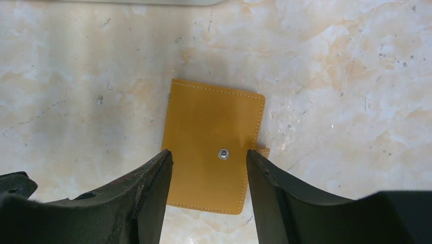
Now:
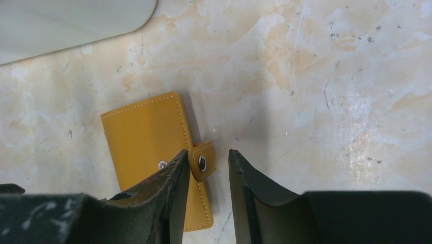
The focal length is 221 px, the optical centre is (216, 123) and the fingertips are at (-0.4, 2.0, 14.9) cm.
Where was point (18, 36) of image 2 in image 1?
out of view
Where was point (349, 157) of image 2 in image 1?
[371, 149]
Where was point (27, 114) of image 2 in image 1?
[35, 68]
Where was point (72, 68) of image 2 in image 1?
[115, 26]
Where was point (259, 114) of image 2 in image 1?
[312, 108]
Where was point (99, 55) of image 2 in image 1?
[154, 19]
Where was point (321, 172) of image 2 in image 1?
[350, 158]
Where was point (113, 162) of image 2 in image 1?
[163, 136]
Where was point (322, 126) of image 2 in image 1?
[358, 124]
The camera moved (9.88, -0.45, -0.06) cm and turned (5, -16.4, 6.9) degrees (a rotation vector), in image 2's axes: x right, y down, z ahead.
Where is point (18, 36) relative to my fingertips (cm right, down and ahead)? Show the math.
Same point in image 1: out of view, so can't triangulate
Estimated depth ~ 16.0 cm
Right of the camera ~ -14.5 cm
Down from the camera ~ -6.4 cm
Offset = (right, down, depth) - fingertips = (-14.5, -6.4, 16.0) - (-0.4, 2.0, 14.9) = (-14.1, -8.4, 1.1) cm
Would the fingertips close on that exact spot? no
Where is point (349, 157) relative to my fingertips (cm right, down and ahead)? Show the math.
Same point in image 1: (371, 149)
Lens distortion: small
With the camera's turn undone = (371, 149) rotated by (-5, 16.4, -6.9) degrees = (501, 151)
Disparity in x = 501 - 349 = 152 px
Pixels from centre = 501 - 216 = 285 px
Depth = (focal length * move right - pixels from centre * move ahead) / disparity = (221 * 9.88 - 285 * (-0.06)) / 152 = (2183.48 - (-17.1)) / 152 = 2200.58 / 152 = 14.5 cm
Right of the camera = (x - centre x) * depth / focal length = (349 - 216) * 14.5 / 221 = 8.7 cm
Down from the camera = (y - centre y) * depth / focal length = (157 - 123) * 14.5 / 221 = 2.2 cm
Offset = (right, down, depth) - fingertips = (8.7, 2.2, 14.5) - (-0.4, 2.0, 14.9) = (9.1, 0.2, -0.4) cm
Would the fingertips close on that exact spot? no
